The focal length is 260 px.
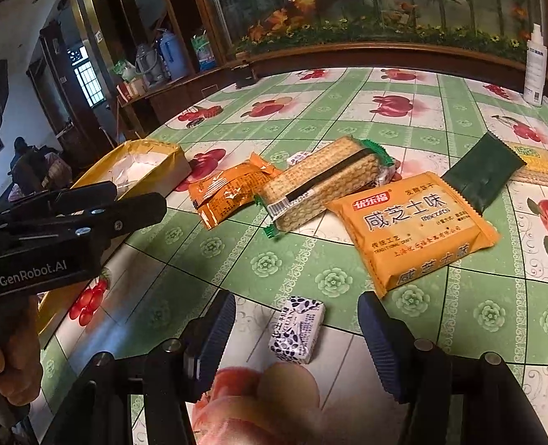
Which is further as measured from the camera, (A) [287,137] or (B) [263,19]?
(B) [263,19]

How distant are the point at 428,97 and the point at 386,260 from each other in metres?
0.334

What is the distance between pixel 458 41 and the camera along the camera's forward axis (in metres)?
0.687

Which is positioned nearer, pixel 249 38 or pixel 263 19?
pixel 263 19

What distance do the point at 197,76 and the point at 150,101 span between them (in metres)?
0.451

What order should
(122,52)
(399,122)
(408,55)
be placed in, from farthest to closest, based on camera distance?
(122,52) > (408,55) > (399,122)

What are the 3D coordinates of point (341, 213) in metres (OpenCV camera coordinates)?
(0.044, -0.006, 0.163)

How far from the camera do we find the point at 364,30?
89.7 cm

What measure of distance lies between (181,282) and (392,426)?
0.166 meters

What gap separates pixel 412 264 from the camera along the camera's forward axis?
0.121 meters

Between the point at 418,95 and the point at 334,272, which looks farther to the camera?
the point at 418,95

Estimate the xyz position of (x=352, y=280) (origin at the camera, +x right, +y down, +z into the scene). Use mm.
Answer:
(47, 35, 145)

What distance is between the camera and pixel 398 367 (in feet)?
0.205

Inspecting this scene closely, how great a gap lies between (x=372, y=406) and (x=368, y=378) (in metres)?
0.015

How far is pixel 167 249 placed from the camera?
212 millimetres

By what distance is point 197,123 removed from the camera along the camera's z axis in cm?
44.3

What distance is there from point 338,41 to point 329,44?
51 millimetres

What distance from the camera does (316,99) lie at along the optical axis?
378mm

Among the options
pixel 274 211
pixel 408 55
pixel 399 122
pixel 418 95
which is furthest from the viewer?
pixel 408 55

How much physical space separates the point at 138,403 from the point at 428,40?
53.55 inches

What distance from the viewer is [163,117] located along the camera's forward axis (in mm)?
1574

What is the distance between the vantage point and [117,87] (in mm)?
1562

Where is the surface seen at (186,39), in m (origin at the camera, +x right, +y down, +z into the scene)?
(-0.570, -1.135, 1.222)
